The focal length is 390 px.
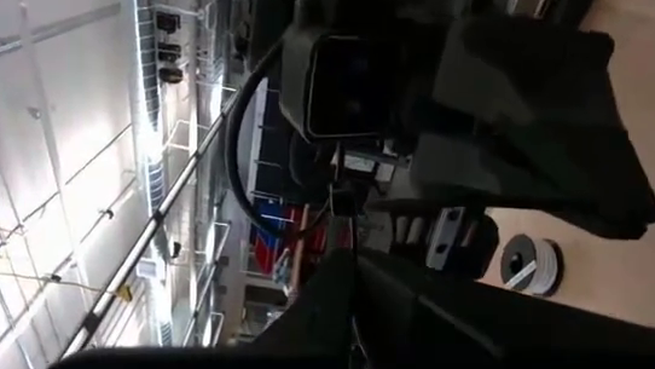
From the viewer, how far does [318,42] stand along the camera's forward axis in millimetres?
149

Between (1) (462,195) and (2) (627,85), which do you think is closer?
(1) (462,195)

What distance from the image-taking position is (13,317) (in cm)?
284.5

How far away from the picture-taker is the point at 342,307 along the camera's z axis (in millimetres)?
67

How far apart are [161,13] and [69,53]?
120.4 centimetres

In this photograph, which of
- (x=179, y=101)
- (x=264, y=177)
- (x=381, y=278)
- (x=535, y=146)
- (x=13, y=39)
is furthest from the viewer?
(x=264, y=177)

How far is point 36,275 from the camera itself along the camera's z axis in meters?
3.037

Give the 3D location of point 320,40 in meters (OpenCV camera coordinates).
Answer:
(-0.003, -0.054, 0.149)

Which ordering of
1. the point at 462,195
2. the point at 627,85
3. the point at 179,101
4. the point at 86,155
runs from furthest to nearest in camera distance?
the point at 179,101, the point at 86,155, the point at 627,85, the point at 462,195

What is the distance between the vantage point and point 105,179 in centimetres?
373.6

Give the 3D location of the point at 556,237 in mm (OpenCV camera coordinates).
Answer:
(257, 60, 438)

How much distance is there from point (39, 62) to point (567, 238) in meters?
3.329

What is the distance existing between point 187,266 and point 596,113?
4.993 m

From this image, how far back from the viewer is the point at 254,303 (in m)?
4.467

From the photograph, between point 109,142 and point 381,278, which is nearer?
point 381,278

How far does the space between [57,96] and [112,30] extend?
86.5cm

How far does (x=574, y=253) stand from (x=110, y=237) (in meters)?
4.327

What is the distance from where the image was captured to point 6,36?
2.409 meters

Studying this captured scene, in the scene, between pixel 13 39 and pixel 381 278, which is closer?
pixel 381 278

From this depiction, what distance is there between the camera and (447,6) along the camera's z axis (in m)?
0.153

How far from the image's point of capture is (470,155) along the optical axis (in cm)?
12.9

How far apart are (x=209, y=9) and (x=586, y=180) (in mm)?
4665

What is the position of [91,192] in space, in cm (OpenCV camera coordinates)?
(-217.5, 7.9, 354.4)
